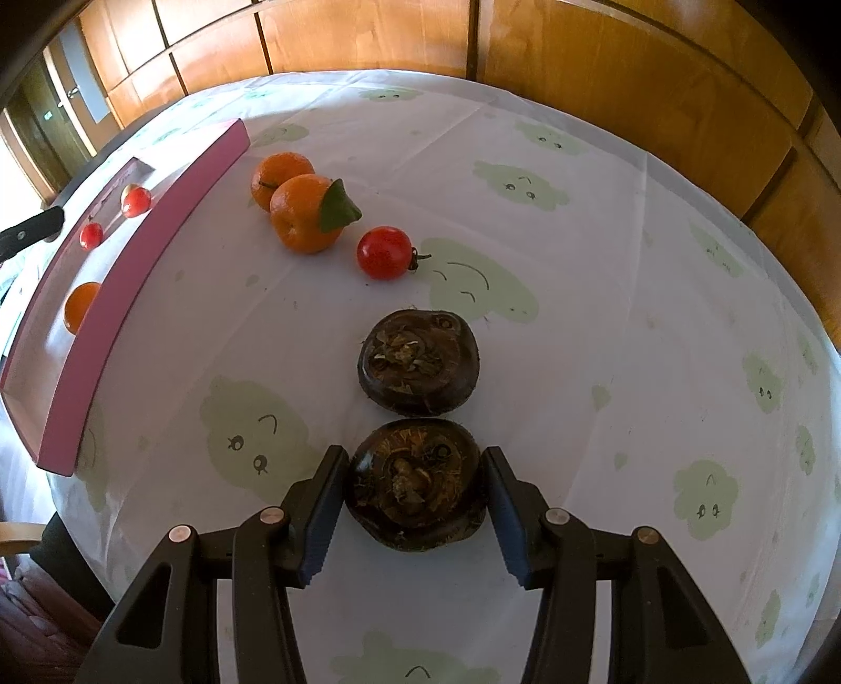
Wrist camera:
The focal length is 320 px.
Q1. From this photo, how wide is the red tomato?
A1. 2.6 cm

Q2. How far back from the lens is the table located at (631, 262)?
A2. 16.2 cm

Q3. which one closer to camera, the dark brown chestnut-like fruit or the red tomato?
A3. The dark brown chestnut-like fruit

